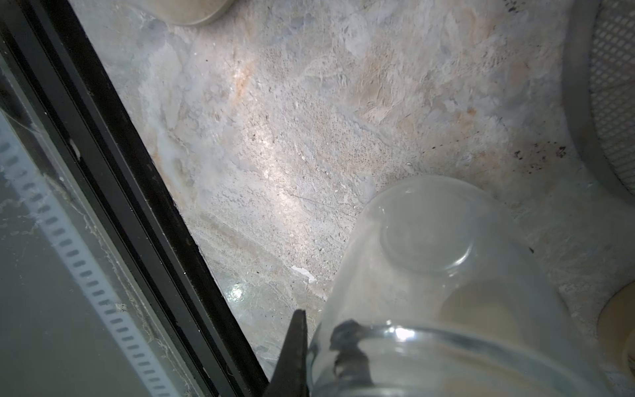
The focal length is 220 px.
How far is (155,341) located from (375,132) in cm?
28.4

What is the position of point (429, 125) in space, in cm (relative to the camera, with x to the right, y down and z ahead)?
(6.7, -4.2, 14.2)

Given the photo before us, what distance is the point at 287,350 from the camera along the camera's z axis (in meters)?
0.073

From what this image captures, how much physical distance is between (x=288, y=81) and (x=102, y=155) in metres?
0.164

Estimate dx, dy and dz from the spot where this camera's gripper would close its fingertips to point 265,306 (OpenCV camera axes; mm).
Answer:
(-52, 41, 102)

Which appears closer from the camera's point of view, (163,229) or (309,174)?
(309,174)

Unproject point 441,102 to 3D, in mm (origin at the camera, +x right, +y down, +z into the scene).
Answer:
(72, -54, 137)

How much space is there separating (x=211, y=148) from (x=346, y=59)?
0.111 meters

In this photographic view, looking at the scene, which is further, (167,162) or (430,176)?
(167,162)

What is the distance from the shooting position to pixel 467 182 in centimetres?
14.3

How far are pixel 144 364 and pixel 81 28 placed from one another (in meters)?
0.293

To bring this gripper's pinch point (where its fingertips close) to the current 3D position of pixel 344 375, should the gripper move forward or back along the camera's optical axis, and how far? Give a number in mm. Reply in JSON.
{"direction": "back", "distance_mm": 28}

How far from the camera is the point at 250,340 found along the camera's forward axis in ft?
0.693

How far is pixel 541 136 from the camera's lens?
0.134m

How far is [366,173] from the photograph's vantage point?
155 millimetres

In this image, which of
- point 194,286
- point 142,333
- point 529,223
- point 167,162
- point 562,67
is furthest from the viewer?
point 142,333

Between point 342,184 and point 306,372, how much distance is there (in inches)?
4.26

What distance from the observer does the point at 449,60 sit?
0.430 ft

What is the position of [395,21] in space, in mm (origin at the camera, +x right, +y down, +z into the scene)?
(42, -95, 130)

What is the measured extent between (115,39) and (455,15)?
0.221 m

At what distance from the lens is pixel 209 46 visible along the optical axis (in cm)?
14.7

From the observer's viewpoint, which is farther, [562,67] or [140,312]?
[140,312]

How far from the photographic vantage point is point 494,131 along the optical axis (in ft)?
0.450

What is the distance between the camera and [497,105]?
0.133m

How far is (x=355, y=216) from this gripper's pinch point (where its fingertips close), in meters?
0.080

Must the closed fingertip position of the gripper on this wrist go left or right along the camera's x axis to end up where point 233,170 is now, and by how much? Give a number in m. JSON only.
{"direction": "left", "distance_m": 0.068}

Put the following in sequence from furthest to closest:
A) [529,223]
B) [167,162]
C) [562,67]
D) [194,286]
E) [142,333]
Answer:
[142,333] → [194,286] → [167,162] → [529,223] → [562,67]
